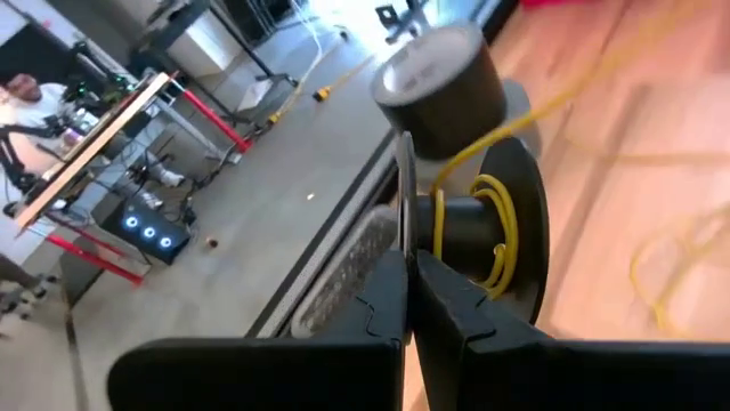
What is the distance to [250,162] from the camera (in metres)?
2.811

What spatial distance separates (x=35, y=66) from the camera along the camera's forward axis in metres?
2.649

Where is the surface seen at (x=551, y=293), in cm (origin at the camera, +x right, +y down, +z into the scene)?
(13.4, 6.2, 26.9)

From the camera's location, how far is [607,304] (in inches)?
9.69

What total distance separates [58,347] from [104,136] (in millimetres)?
1577

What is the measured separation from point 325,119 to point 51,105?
196.7 cm

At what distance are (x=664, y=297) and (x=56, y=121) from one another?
333.1cm

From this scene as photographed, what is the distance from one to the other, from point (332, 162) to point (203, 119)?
173.8cm

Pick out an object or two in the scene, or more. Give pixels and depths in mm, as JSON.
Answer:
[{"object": "spool", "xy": [489, 235], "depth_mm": 120}]

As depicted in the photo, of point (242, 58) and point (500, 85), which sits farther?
point (242, 58)

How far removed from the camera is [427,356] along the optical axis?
0.274 ft

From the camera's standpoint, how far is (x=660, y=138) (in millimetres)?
295

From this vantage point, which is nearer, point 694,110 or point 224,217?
point 694,110

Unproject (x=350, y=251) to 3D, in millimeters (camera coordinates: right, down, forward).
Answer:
(-17, 41, 360)

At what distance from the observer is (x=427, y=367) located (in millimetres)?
84

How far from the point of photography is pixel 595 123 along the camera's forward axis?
33.7 cm

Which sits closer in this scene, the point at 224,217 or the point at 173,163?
the point at 224,217

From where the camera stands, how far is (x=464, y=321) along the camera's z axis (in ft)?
0.211
